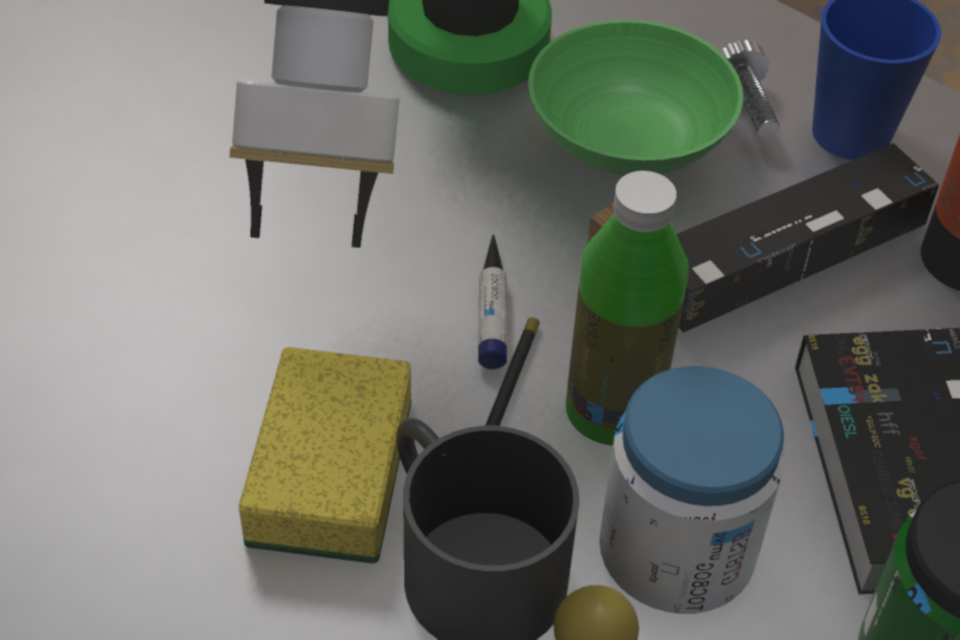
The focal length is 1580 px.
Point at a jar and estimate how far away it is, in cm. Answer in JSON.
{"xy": [691, 489], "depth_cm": 74.2}
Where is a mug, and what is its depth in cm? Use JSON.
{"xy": [486, 523], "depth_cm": 85.2}
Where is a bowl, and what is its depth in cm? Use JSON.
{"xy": [634, 95], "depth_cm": 108.7}
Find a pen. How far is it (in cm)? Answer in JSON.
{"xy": [513, 372], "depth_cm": 91.8}
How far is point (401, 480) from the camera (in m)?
0.874
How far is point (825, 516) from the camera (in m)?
0.867
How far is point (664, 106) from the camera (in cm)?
108.1
